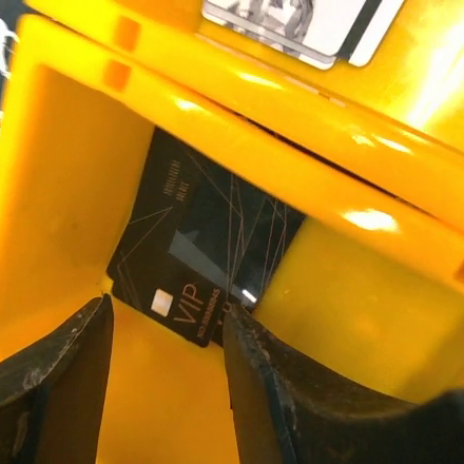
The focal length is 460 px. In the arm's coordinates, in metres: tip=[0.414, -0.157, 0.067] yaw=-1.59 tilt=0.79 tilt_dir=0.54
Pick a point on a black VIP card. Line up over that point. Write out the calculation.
Black VIP card: pixel (197, 248)
Where the gripper would land: (222, 275)
Offset right in the image ≈ -0.011 m
Offset up in the image ≈ 0.011 m
Image right, in the arm's axes = (cos(yaw), sin(yaw)) = (cos(-1.59), sin(-1.59)) = (-0.019, -1.000)
Image up, in the arm's axes = (-sin(yaw), cos(yaw)) = (1.000, -0.019)
Move = offset right × image right + offset up × image up = -0.011 × (-0.019, -1.000) + 0.011 × (1.000, -0.019) = (0.011, 0.011) m
New position = tip + move = (0.414, -0.157) + (0.011, 0.011) = (0.425, -0.146) m
Length of the move = √(0.011² + 0.011²) = 0.016 m
Lined up before moving (within 0.02 m)? 0.016 < 0.02, so yes
